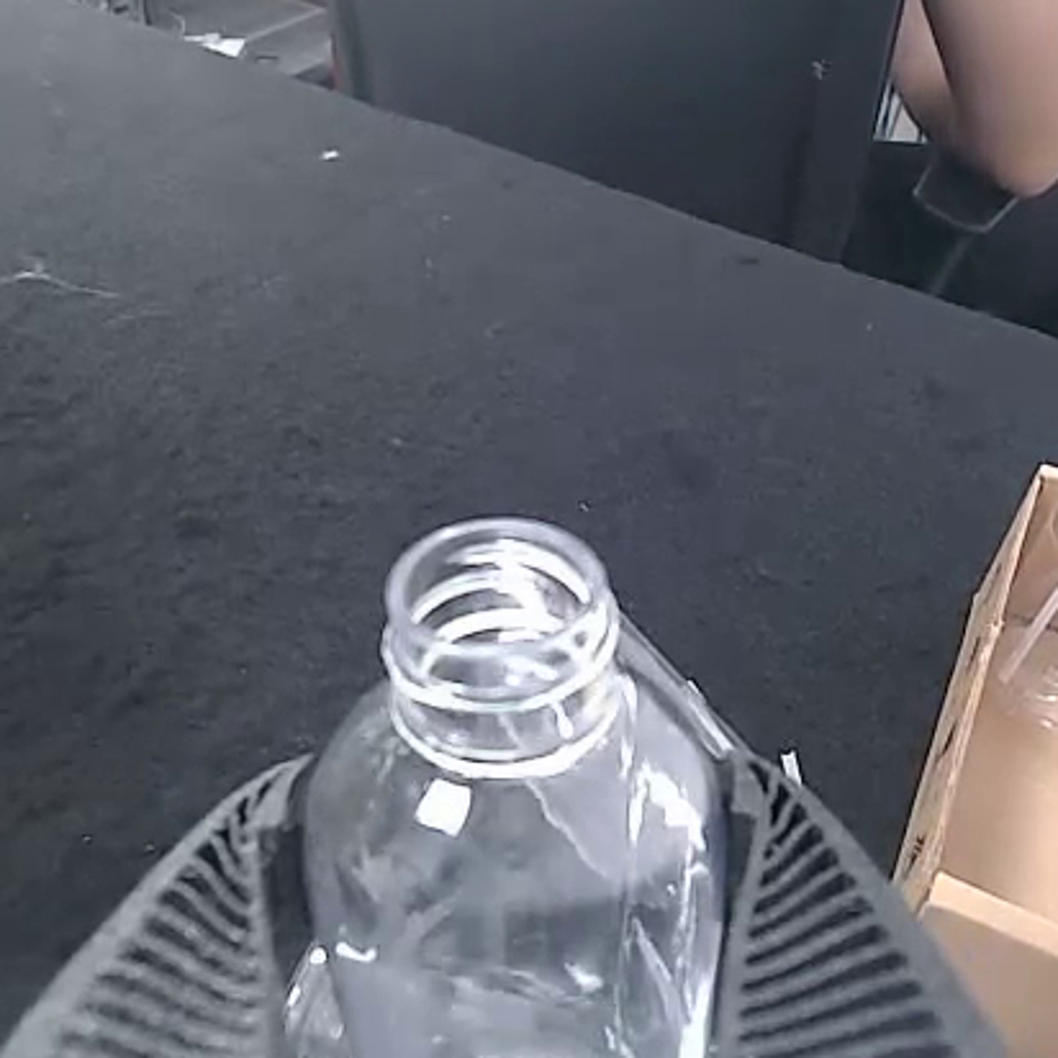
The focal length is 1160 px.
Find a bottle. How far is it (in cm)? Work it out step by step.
Position in the image: (514, 810)
Edges: (306, 865), (720, 865)
Apparent size = 720 - 306 = 414 px
Actual size ~ 4.1 cm
Depth = focal length * actual size / apparent size = 1160 * 4.1 / 414 = 11.5 cm
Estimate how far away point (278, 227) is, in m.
0.545
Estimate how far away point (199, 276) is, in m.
0.513
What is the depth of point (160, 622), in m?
0.376
